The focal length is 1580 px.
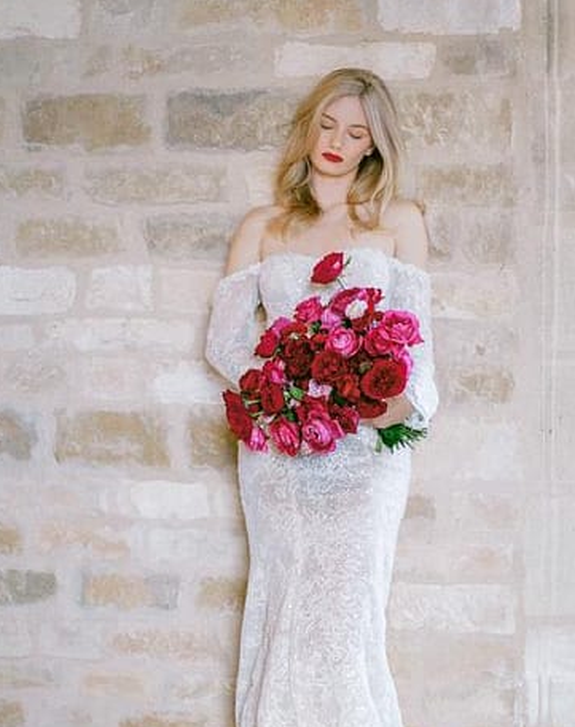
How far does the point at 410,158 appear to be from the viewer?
406 centimetres

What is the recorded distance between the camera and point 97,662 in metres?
4.28

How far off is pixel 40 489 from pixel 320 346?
109 centimetres

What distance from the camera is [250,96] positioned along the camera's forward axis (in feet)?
13.6

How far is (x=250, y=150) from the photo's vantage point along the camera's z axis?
4.14 m

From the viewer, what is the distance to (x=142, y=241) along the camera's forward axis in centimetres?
421

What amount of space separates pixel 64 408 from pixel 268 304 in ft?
2.30

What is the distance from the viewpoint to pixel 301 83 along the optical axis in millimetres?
4106

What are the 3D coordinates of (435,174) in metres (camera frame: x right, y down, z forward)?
(0.38, -0.48, 4.04)

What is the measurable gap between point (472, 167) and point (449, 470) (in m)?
0.77

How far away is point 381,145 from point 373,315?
553 mm

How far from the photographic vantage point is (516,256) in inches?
158

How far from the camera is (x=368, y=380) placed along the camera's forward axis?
11.6 ft

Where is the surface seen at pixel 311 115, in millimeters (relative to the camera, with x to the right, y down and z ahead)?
(60, -620, 3994)

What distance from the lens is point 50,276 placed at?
4271mm

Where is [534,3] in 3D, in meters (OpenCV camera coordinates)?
(0.62, -0.90, 3.99)

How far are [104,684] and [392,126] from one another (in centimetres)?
168

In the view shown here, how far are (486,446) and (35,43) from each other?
1.60 meters
